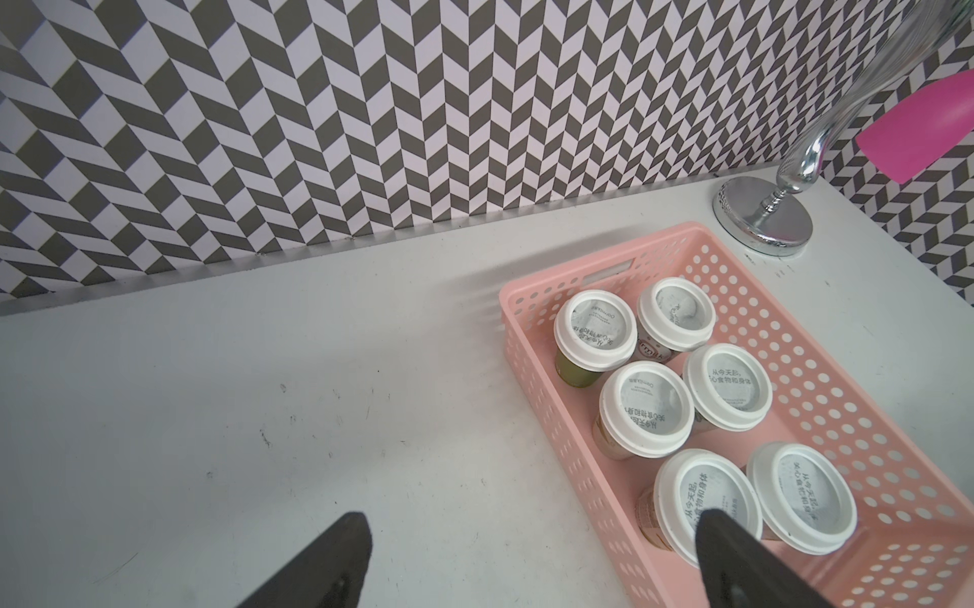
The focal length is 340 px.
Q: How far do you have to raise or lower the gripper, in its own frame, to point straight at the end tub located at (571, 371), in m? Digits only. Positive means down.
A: 0.091
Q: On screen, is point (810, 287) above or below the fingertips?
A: above
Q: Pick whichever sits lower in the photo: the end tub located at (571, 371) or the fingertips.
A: the fingertips
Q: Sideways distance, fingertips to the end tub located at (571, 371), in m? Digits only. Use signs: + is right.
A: 0.055
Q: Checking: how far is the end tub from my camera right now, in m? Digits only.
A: 0.315
